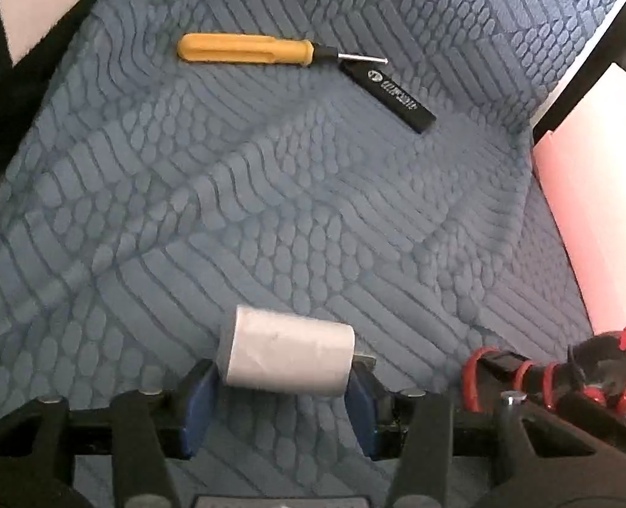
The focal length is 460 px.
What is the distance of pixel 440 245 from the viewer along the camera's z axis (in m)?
0.270

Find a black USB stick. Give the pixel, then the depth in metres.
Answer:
[397, 99], 0.331 metres

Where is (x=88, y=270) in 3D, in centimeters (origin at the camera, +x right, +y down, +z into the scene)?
(-9.8, 0.7, 18.2)

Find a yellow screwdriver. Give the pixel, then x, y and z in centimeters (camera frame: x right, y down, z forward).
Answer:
(248, 49), at (-4.3, -14.1, 29.0)

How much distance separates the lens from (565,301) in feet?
0.964

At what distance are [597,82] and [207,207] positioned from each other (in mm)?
321

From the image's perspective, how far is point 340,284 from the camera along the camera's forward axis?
0.747 ft

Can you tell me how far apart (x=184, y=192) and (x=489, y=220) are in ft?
0.673

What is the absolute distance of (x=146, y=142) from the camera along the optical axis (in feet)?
0.758

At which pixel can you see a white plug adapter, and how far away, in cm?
[284, 356], 13.2 cm

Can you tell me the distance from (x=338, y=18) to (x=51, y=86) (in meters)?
0.216

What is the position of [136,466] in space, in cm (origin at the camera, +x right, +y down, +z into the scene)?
(-3.0, 3.6, 6.7)

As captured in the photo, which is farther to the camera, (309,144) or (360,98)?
(360,98)

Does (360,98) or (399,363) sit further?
(360,98)

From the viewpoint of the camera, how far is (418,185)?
294 millimetres

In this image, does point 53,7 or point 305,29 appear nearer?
point 53,7

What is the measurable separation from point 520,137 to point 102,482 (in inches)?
15.95

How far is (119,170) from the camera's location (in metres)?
0.215

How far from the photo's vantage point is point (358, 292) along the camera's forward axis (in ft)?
0.750

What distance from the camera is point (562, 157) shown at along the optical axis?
340 millimetres
